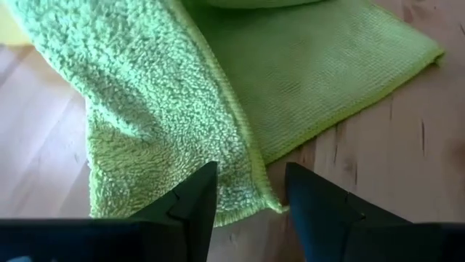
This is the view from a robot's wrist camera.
gripper translation to the green towel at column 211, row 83: 0.8 inches to the left, 1.6 inches up and 0.6 inches forward.
